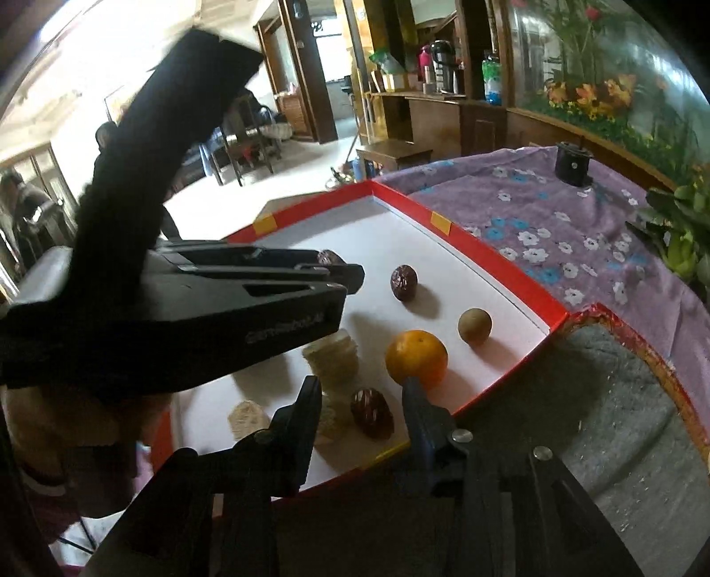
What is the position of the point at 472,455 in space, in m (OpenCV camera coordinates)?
(0.033, 0.040, 0.066)

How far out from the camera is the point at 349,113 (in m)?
3.27

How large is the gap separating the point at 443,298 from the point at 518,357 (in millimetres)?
68

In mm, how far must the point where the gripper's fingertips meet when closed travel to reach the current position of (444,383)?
52

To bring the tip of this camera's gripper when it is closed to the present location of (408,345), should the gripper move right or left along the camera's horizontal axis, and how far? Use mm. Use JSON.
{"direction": "right", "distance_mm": 24}

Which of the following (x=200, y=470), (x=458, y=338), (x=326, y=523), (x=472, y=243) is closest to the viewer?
(x=200, y=470)

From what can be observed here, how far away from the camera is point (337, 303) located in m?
0.10

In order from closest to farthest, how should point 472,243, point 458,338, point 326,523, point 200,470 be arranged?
point 200,470
point 326,523
point 458,338
point 472,243

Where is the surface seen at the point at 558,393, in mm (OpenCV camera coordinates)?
(123, 48, 131)

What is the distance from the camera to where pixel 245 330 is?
2.57 inches

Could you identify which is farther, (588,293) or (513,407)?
(588,293)

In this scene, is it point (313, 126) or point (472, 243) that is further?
point (313, 126)

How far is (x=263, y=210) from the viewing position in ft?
3.17

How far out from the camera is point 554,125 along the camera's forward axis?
2.467 ft

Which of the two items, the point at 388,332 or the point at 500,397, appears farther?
the point at 388,332

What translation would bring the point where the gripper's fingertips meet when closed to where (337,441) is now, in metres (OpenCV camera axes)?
(-0.012, 0.031, 0.005)

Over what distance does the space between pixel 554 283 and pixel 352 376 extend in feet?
0.61

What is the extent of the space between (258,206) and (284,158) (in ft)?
4.56

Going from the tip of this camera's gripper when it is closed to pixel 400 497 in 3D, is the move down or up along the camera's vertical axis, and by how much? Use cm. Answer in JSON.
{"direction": "down", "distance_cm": 5.5}

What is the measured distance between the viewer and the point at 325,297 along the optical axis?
0.09 meters

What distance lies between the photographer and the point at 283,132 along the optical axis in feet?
8.30

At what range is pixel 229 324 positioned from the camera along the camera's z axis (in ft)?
0.20

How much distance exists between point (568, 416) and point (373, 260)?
191 mm

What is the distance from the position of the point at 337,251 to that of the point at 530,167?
37.4 centimetres

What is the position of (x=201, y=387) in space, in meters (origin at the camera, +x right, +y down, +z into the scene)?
(-0.113, 0.052, 0.171)

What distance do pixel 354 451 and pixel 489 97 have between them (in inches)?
61.61

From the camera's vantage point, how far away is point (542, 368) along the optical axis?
144 millimetres
